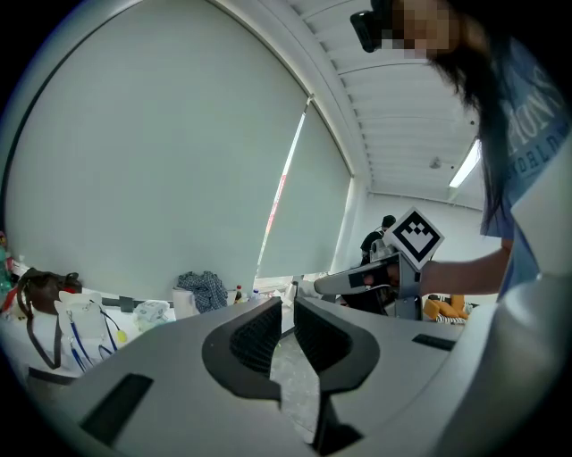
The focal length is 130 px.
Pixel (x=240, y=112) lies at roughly 26.9 inches from the camera.
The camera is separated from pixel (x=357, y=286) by 6.4 inches.
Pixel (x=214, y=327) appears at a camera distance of 2.4 inches.
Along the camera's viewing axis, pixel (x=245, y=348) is 2.6 inches out.
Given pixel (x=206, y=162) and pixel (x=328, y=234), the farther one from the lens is pixel (x=328, y=234).
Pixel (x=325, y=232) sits 76.5 inches from the camera.
